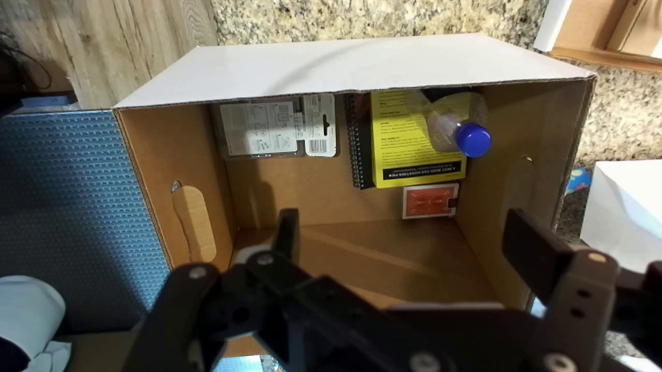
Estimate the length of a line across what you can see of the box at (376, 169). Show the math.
True size: about 38.7 cm
Edge pixels: (134, 168), (569, 171)
Apparent size = sqrt((569 - 134)^2 + (171 - 168)^2) = 435 px
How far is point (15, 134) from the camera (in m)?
1.306
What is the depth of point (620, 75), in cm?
56.3
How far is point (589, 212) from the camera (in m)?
0.644
